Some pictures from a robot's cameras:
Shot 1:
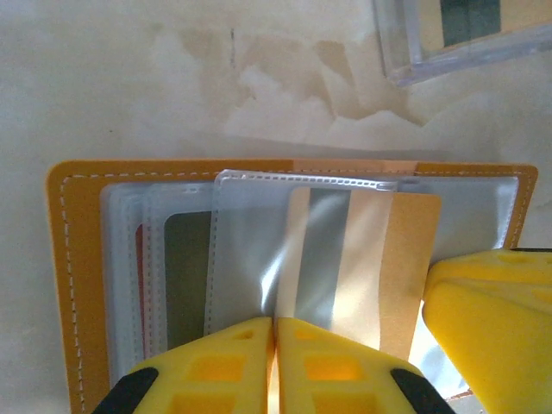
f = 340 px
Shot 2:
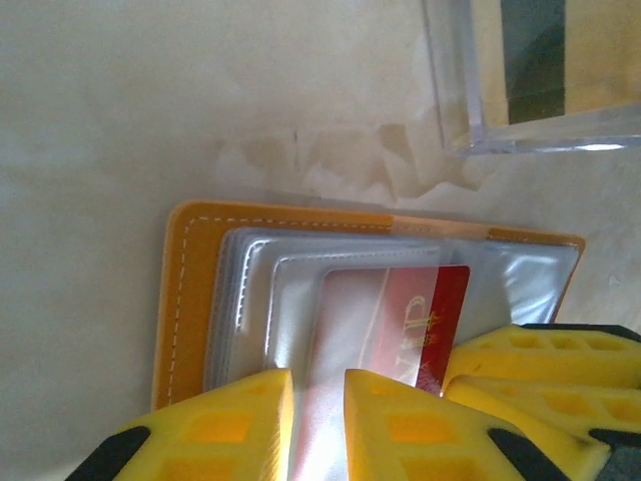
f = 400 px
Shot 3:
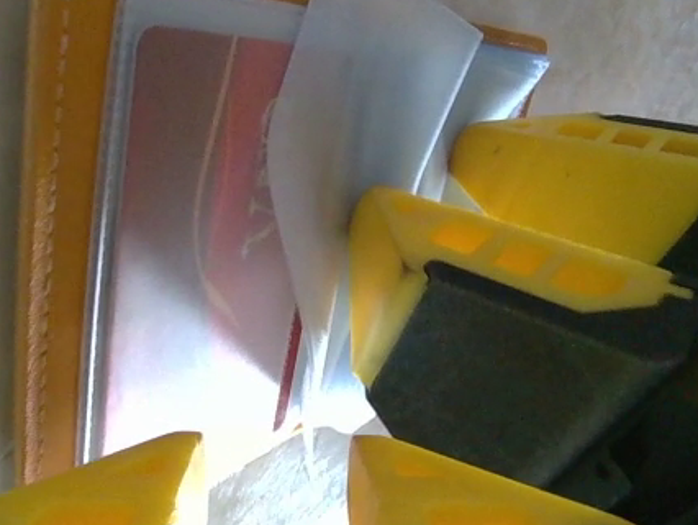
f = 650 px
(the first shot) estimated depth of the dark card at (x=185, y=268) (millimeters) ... 81
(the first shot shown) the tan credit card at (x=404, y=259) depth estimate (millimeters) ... 107
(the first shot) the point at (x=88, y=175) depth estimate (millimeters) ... 75
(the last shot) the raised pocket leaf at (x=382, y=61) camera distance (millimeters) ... 130
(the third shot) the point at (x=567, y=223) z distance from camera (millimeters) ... 166
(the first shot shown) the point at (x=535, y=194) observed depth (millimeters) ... 145
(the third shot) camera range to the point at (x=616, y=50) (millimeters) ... 277
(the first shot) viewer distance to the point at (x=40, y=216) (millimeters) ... 76
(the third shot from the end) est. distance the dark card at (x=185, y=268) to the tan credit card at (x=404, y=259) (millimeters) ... 68
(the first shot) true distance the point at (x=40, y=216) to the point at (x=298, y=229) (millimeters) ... 61
